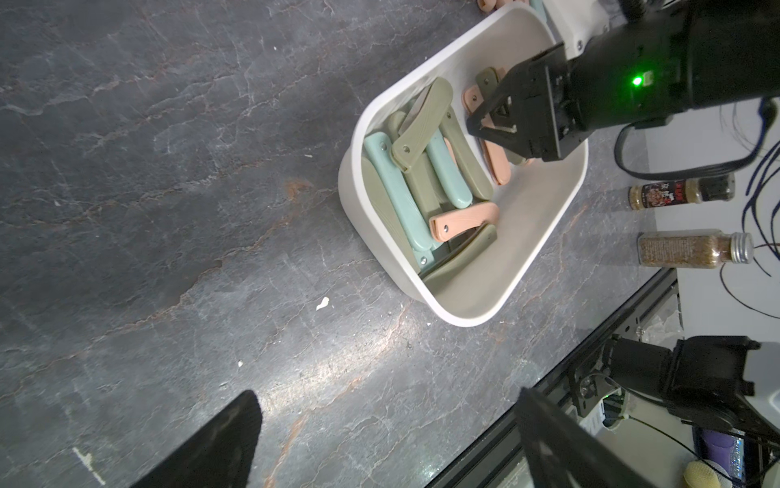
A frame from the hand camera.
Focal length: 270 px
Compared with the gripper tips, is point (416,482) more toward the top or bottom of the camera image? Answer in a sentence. Point (416,482) is nearer the bottom of the camera image than the gripper tips.
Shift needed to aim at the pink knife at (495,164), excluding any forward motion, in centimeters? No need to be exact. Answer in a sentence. The move is 12 centimeters to the right and 3 centimeters up.
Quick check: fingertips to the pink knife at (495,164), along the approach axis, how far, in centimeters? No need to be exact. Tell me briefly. Still 24 centimeters.
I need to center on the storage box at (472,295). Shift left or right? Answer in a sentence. That's right.
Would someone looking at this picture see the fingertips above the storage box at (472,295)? No.
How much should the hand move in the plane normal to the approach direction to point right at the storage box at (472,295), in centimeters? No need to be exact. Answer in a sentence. The alignment correction needed for the storage box at (472,295) in the gripper frame is 7 centimeters to the right and 5 centimeters down.
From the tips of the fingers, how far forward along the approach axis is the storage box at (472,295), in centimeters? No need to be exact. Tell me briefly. 12 centimeters in the pointing direction.
